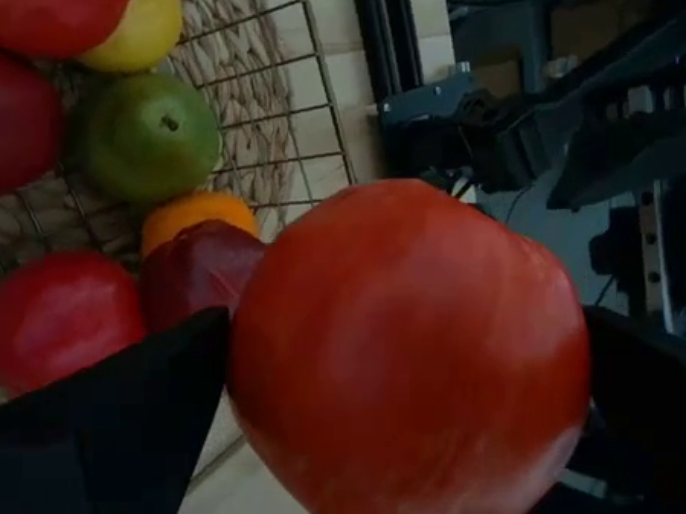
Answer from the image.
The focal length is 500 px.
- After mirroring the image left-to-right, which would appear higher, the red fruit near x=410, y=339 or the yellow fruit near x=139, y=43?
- The yellow fruit.
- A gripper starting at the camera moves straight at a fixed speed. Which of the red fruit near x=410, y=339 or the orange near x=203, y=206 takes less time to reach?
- The red fruit.
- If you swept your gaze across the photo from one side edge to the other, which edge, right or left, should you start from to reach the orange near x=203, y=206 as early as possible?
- Left.
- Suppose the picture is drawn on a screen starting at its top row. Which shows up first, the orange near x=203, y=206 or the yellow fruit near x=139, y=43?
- The yellow fruit.
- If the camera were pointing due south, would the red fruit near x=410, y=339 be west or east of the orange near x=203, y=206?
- West.
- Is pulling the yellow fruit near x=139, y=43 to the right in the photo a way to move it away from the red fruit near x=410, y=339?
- No.
